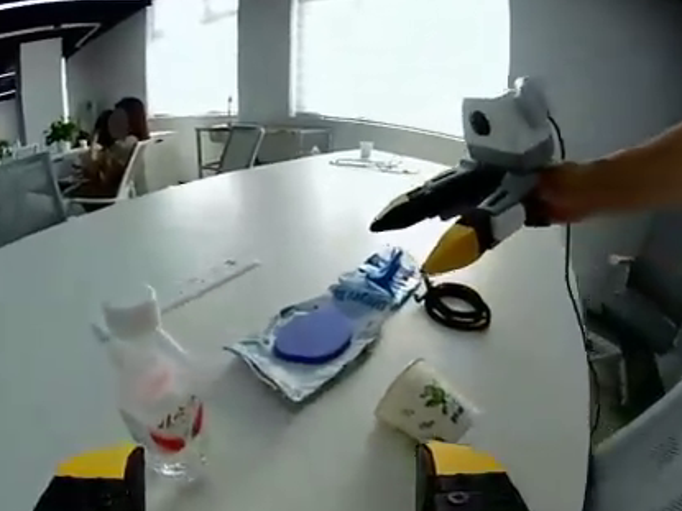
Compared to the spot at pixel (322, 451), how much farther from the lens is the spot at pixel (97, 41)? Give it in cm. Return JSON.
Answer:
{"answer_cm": 355}
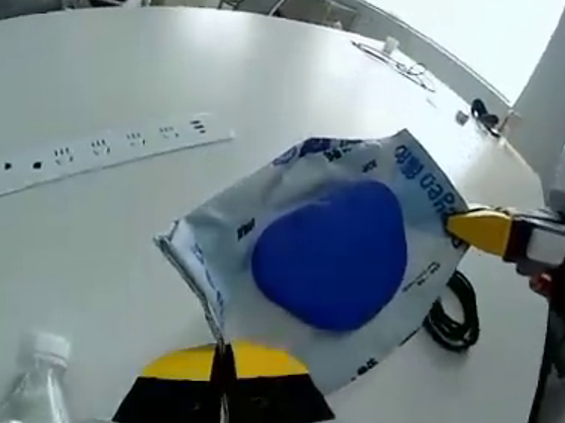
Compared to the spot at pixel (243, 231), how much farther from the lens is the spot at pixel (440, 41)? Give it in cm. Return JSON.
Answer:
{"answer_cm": 173}
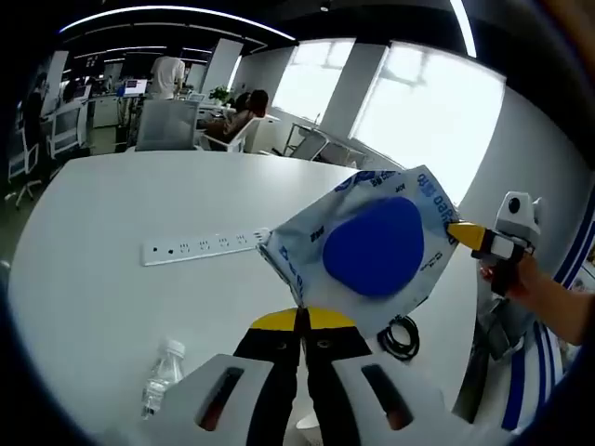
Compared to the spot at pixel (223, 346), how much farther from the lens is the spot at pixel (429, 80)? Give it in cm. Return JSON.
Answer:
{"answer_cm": 139}
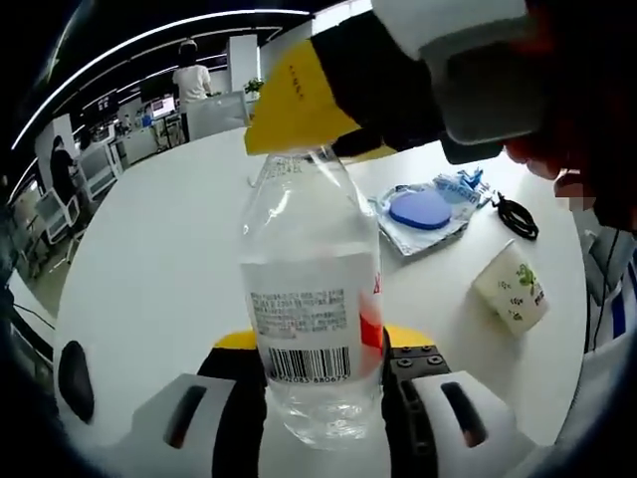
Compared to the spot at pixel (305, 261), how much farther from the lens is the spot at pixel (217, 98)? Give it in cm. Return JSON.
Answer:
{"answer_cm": 106}
